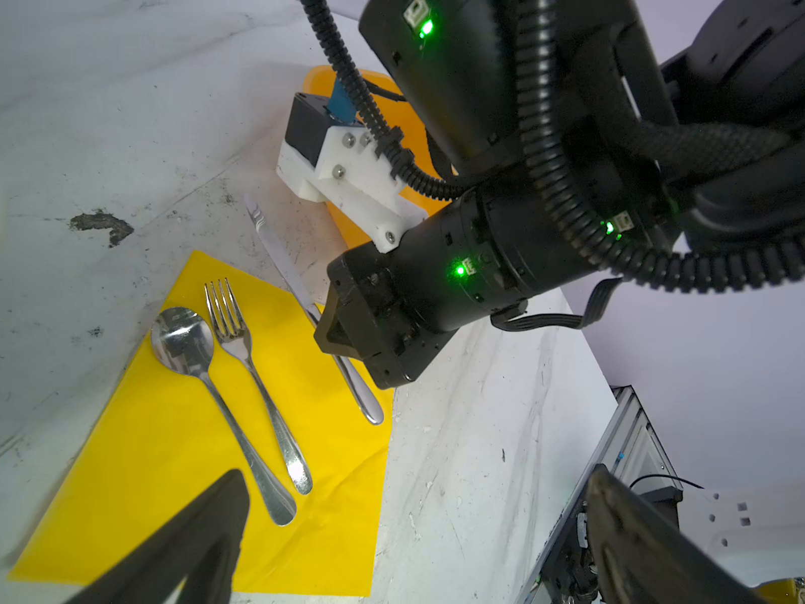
Carrying the silver spoon at (180, 336) to the knife at (365, 397) means a horizontal move to the right in the frame.
In this picture, the dark stain at (86, 221) is positioned, with respect to the knife at (365, 397), to the left.
Vertical direction in the photo, the dark stain at (86, 221) to the silver spoon at (180, 336): down.
The knife at (365, 397) is the target; the vertical direction the dark stain at (86, 221) needs to travel in the image is down.
